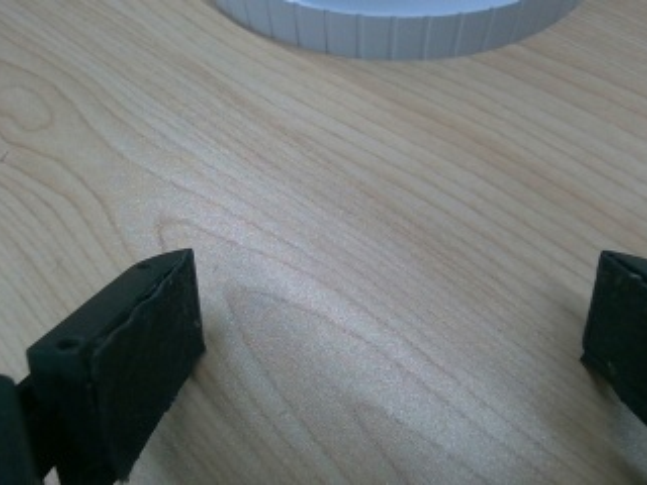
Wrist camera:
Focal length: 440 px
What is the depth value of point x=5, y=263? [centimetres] Maybe 11 centimetres.
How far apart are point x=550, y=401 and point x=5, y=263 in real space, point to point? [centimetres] 13 centimetres or so.
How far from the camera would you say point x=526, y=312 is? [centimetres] Approximately 10 centimetres.
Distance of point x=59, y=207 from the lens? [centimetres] Roughly 12 centimetres from the viewpoint.
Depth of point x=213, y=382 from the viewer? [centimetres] Close to 10 centimetres.
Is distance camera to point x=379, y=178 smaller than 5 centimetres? No.
